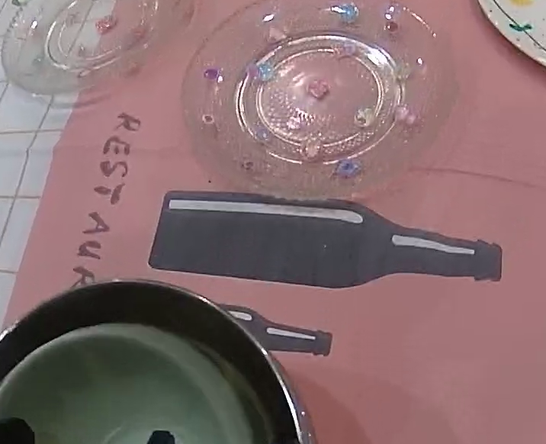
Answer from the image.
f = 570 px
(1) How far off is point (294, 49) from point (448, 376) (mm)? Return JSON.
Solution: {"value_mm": 205}
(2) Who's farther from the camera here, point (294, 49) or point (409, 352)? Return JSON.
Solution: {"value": "point (294, 49)"}
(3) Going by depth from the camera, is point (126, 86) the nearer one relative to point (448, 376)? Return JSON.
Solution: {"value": false}
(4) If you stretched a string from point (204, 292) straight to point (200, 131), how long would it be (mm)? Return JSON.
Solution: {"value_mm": 96}
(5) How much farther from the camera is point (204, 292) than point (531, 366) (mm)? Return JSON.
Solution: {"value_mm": 46}
